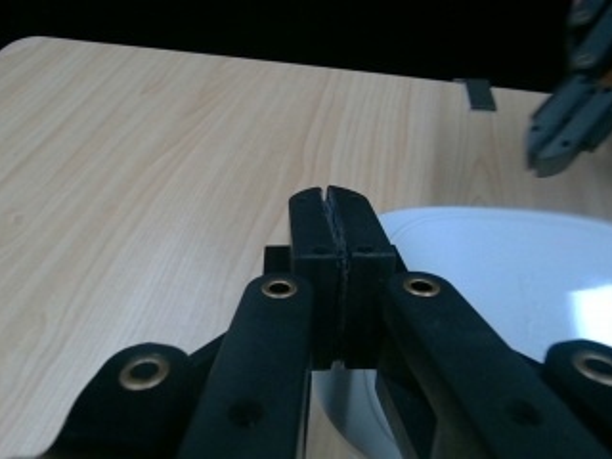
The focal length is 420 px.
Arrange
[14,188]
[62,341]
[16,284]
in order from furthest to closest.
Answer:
[14,188]
[16,284]
[62,341]

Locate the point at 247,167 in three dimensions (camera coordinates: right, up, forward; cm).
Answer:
(-4.3, 4.6, 30.6)

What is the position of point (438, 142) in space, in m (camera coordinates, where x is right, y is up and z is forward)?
(0.102, 0.067, 0.323)

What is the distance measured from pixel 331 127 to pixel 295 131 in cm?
3.0

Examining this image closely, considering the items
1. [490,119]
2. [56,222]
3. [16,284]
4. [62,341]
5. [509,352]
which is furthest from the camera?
[490,119]

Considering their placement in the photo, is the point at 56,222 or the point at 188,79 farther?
the point at 188,79

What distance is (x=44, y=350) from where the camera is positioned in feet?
0.717

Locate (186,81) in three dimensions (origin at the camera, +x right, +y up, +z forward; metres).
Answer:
(-0.111, 0.138, 0.381)

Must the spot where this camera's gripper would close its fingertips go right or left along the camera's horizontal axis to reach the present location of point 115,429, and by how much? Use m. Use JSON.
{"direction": "left", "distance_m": 0.031}

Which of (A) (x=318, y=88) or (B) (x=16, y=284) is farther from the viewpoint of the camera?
(A) (x=318, y=88)

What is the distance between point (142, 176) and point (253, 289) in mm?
254

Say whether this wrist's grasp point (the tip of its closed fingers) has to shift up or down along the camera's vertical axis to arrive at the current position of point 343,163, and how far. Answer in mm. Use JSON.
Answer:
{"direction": "up", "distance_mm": 51}

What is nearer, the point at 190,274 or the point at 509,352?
the point at 509,352

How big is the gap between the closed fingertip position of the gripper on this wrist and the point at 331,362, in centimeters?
3.3

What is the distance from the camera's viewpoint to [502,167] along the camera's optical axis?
30.5 centimetres

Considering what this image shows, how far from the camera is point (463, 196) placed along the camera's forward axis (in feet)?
0.944

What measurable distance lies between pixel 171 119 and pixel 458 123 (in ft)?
0.774

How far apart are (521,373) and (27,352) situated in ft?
0.803

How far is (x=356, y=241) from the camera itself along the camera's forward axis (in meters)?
0.091

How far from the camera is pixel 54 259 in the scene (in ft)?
0.840

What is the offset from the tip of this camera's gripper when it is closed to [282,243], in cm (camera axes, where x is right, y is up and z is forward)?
(-2.2, -0.7, 15.1)

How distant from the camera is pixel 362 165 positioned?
0.307m

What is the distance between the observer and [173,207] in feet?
0.927

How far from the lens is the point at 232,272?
24.9cm

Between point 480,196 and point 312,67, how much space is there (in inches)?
7.95

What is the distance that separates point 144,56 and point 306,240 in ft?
1.302

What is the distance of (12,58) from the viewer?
41.6 centimetres
